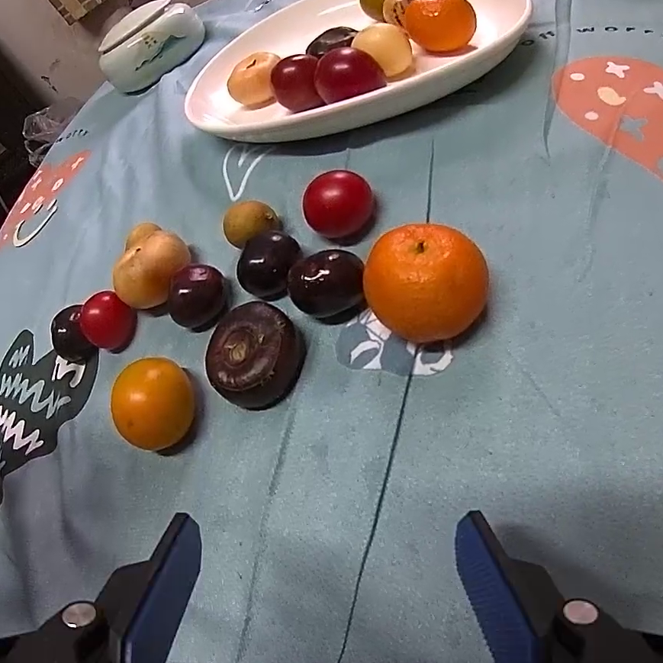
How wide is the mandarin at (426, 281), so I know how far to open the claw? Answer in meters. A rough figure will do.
About 0.04 m across.
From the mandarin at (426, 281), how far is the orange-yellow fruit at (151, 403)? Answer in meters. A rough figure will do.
Straight line: 0.11 m.
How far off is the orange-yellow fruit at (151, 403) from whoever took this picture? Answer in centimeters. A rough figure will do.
About 17 cm.
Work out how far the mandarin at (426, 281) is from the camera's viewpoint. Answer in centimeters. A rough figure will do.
About 14 cm from the camera.
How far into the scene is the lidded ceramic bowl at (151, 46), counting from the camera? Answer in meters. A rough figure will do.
I'd estimate 0.38 m.
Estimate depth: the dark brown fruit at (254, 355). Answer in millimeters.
The depth is 177 mm.
